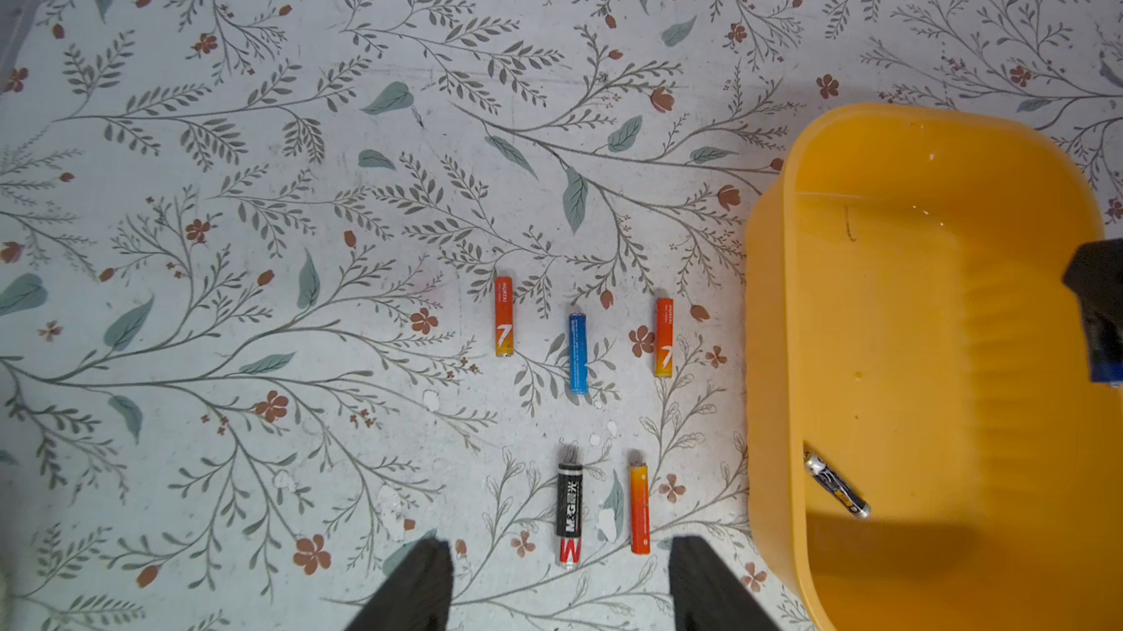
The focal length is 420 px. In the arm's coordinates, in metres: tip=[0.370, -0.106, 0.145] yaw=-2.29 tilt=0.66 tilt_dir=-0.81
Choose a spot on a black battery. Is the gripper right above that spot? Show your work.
Black battery: pixel (569, 514)
Going straight down, the gripper lands at: (556, 471)
Offset right in the picture ≈ 0.007 m
Offset up in the picture ≈ -0.019 m
Picture right, in the arm's axes = (cos(yaw), sin(yaw)) = (cos(-2.29), sin(-2.29)) = (-0.659, -0.752)
Picture up, in the arm's axes = (-sin(yaw), cos(yaw)) = (0.752, -0.659)
Move = offset right × picture right + offset up × picture up = 0.007 × (-0.659, -0.752) + (-0.019) × (0.752, -0.659) = (-0.019, 0.007) m
New position = tip + move = (0.370, -0.106) + (-0.019, 0.007) = (0.351, -0.099) m
Distance to move = √((-0.019)² + 0.007²) = 0.02025 m
Lined up (within 0.02 m)? 0.02025 ≥ 0.02, so no
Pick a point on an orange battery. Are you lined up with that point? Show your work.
Orange battery: pixel (639, 508)
Going straight down, the gripper lands at: (556, 471)
Offset right in the picture ≈ 0.045 m
Offset up in the picture ≈ -0.018 m
Picture right, in the arm's axes = (cos(yaw), sin(yaw)) = (cos(-2.29), sin(-2.29)) = (-0.659, -0.752)
Picture up, in the arm's axes = (-sin(yaw), cos(yaw)) = (0.752, -0.659)
Move = offset right × picture right + offset up × picture up = 0.045 × (-0.659, -0.752) + (-0.018) × (0.752, -0.659) = (-0.043, -0.022) m
New position = tip + move = (0.370, -0.106) + (-0.043, -0.022) = (0.327, -0.128) m
Distance to move = √((-0.043)² + (-0.022)²) = 0.048 m
Lined up (within 0.02 m)? 0.048 ≥ 0.02, so no
